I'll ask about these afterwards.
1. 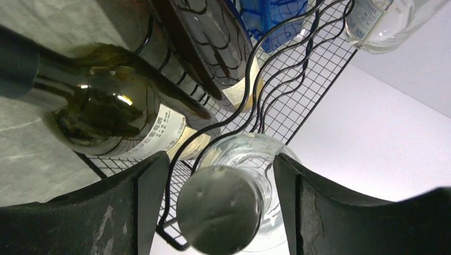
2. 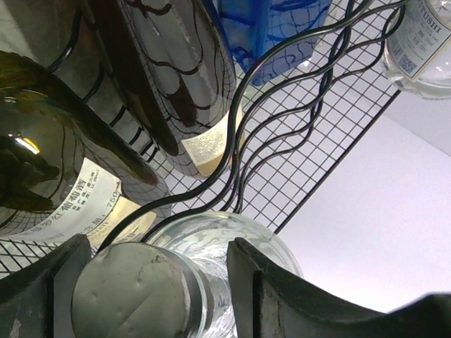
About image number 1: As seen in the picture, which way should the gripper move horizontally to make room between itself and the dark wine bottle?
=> Right
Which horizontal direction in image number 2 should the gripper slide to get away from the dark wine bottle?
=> Right
